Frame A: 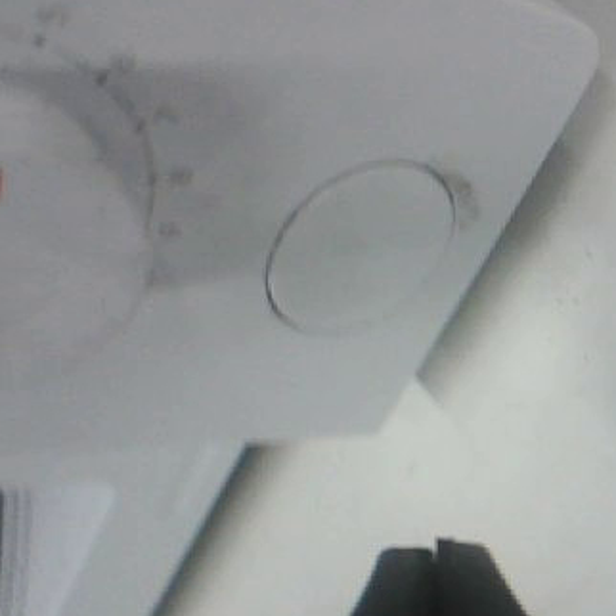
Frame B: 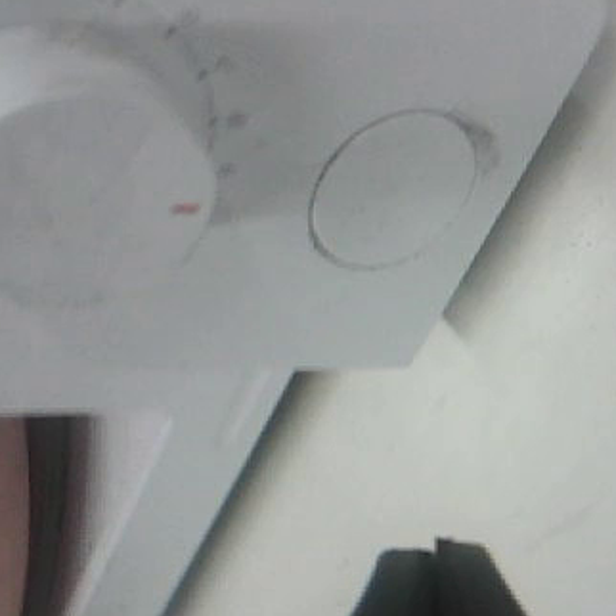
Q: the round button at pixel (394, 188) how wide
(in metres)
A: About 0.036 m
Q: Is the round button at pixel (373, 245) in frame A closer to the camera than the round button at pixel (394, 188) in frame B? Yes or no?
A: Yes
